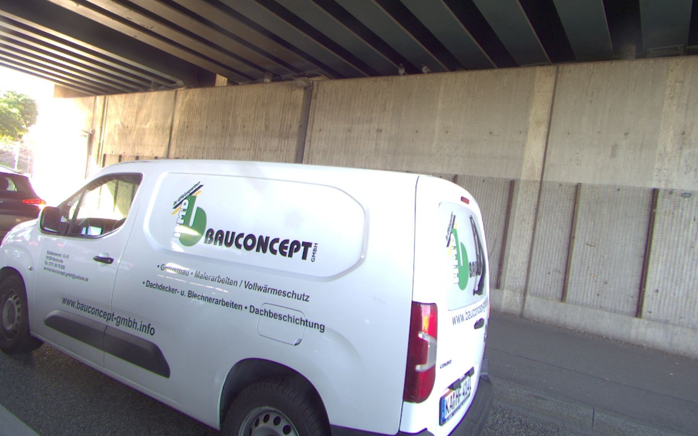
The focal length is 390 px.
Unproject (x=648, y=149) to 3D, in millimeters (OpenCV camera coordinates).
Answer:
(4829, -1059, 6471)

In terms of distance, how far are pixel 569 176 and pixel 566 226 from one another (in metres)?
0.83

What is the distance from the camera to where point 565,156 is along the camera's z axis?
702cm

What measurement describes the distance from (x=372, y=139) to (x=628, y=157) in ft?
15.6

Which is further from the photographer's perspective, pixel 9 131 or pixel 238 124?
pixel 9 131

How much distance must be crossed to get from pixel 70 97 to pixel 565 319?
20.7 m

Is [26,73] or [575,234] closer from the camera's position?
[575,234]

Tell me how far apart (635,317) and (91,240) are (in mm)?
7507

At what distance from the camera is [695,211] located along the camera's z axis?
611 cm

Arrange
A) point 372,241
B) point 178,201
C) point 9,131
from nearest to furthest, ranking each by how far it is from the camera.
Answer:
point 372,241 < point 178,201 < point 9,131

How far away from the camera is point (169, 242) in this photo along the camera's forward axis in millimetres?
2488

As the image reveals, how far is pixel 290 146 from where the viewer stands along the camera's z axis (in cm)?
1008

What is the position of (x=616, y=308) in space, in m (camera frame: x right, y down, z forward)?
(4.37, 1.43, 6.50)

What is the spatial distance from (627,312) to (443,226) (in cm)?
623

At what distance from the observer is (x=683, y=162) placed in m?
6.24

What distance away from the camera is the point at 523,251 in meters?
7.32

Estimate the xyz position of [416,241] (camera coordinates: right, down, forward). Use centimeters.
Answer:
(29, 10, 167)

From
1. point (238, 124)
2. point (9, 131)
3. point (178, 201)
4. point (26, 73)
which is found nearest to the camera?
point (178, 201)

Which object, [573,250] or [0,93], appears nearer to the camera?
[573,250]

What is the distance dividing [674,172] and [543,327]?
10.1 feet

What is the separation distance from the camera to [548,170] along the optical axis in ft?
23.5

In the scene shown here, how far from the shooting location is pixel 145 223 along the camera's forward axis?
2.63 metres

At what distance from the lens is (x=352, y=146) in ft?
30.2
